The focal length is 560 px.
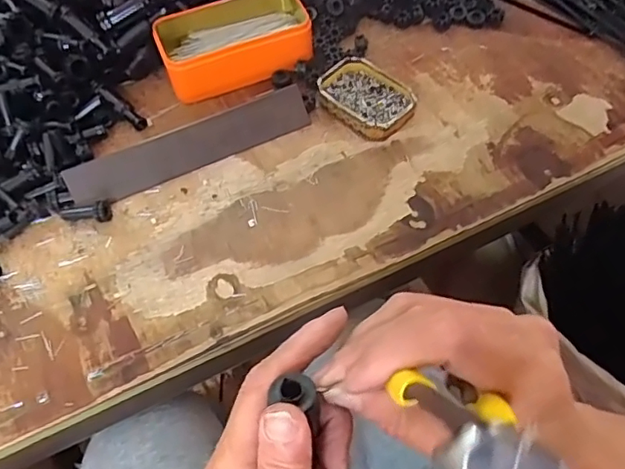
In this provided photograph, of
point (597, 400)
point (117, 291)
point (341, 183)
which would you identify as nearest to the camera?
point (117, 291)

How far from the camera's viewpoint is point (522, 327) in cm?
22.2

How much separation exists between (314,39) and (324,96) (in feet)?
0.285

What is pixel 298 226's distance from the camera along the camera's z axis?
466 mm

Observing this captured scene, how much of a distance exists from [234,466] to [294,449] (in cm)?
2.7

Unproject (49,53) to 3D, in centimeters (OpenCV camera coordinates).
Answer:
(-24.9, -17.2, 53.5)

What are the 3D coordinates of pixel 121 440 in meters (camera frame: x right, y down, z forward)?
(-0.150, 0.161, 0.442)

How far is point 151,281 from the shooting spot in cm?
44.3

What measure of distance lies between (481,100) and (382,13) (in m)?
0.145

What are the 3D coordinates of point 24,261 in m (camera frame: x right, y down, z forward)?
(-0.233, 0.022, 0.458)

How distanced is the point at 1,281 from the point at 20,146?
0.122 metres

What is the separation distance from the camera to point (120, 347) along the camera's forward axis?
16.35 inches

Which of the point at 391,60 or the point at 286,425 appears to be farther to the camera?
the point at 391,60

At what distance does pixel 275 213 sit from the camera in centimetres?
47.5

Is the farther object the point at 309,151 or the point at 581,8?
the point at 581,8

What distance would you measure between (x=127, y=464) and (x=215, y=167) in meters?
0.253

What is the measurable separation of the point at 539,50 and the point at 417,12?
127 millimetres

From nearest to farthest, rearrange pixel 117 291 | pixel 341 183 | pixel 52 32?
pixel 117 291 → pixel 341 183 → pixel 52 32

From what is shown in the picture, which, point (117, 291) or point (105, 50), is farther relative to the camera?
point (105, 50)

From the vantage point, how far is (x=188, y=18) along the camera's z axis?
55.5 cm

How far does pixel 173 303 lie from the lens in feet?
1.417

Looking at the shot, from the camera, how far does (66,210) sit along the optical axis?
0.478m

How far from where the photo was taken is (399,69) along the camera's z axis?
0.546 meters
